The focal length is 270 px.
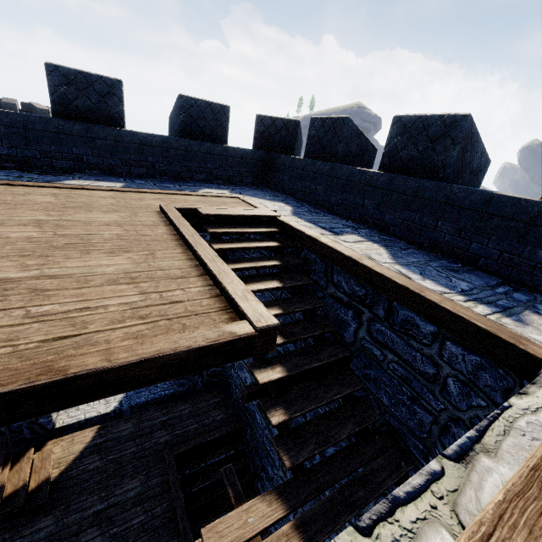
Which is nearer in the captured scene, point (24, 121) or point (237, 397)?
point (24, 121)

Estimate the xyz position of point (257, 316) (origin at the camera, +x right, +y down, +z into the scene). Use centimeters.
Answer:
(-9, 30, 179)

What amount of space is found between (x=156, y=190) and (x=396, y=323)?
4.88 m

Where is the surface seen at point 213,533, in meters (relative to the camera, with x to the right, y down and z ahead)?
(-0.47, 2.15, 2.23)

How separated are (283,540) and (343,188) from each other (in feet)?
18.0

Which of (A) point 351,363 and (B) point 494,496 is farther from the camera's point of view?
(A) point 351,363

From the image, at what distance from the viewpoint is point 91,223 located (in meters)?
3.20

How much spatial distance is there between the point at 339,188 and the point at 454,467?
17.8ft

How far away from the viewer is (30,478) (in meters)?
5.69

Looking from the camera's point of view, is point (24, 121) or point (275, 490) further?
point (24, 121)

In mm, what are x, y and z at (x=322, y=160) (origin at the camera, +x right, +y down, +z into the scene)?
(1251, -2699, 6617)

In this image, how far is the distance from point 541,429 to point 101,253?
10.8ft

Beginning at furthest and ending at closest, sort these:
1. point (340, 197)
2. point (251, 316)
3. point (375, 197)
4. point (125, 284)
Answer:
point (340, 197) > point (375, 197) > point (125, 284) > point (251, 316)

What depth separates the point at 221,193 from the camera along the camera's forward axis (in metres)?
6.38

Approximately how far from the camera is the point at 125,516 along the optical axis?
546cm

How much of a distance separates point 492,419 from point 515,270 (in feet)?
9.57

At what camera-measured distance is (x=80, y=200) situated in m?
4.03

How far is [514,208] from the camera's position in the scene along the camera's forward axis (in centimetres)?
338

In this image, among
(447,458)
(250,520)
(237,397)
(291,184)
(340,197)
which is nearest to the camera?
(447,458)

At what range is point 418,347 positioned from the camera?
3.07 m

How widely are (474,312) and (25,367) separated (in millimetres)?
3202

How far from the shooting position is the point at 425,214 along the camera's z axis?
170 inches

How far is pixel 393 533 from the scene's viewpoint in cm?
90
